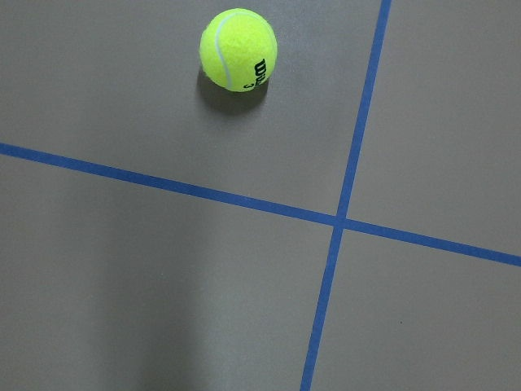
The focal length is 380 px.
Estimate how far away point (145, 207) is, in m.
0.356
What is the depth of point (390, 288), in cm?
37.3
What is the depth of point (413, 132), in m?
0.380
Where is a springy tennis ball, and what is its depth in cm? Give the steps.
Position in the image: (238, 49)
Edge pixels: (210, 22), (267, 78)
Span in pixels = √((267 - 210)² + (78 - 22)²) = 80 px
Physical span ≈ 6.5 cm
Depth = focal length × physical span / span in pixels = 380 × 6.5 / 80 = 30.9 cm
